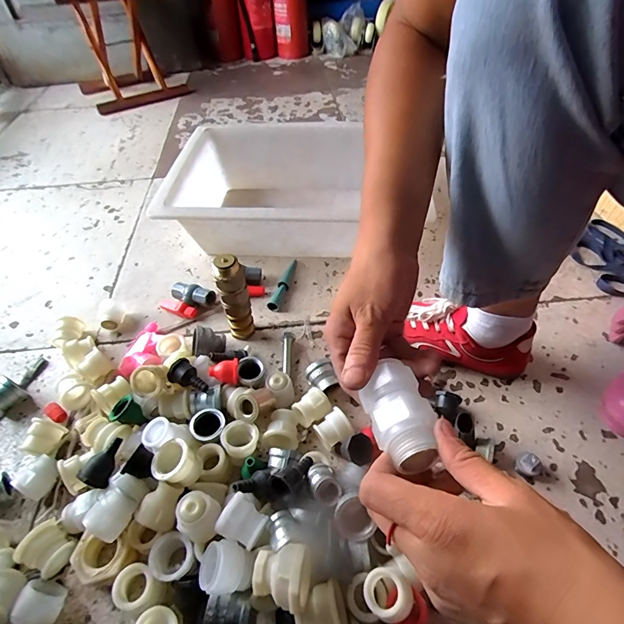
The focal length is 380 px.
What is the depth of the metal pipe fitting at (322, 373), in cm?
51.7
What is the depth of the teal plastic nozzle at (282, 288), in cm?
66.0
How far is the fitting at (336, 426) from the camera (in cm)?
46.9
